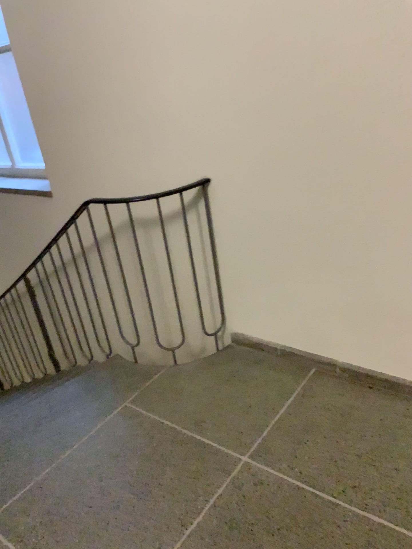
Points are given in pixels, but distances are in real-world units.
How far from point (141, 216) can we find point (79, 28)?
3.28 ft

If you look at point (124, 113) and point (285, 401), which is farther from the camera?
point (124, 113)

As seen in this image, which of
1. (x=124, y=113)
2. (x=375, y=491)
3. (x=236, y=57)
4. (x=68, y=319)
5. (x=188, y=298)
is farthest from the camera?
(x=68, y=319)

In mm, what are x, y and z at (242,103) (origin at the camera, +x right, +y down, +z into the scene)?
(155, -687, 1907)

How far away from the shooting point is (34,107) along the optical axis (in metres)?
2.80

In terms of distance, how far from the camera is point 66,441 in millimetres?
1990

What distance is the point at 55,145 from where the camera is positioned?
2.83 meters

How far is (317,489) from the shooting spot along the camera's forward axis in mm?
1593

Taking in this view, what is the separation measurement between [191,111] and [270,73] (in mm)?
445

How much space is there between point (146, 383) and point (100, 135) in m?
1.36

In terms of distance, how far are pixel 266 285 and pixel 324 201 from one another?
55cm

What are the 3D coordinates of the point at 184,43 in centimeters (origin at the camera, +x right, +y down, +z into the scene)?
(-9, -96, 196)

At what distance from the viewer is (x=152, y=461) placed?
183 centimetres

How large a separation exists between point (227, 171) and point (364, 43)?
78 cm

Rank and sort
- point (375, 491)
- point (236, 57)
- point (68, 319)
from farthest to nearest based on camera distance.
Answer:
point (68, 319)
point (236, 57)
point (375, 491)

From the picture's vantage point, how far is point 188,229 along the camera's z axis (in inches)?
95.6

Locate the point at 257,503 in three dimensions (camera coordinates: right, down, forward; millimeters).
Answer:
(181, 812, 1583)

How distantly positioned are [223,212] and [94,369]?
114 cm

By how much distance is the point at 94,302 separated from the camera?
8.96 feet

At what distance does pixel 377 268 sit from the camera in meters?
1.83

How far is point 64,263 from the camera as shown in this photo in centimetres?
315

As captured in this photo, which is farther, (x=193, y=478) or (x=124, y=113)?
(x=124, y=113)

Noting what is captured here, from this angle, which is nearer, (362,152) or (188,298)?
(362,152)
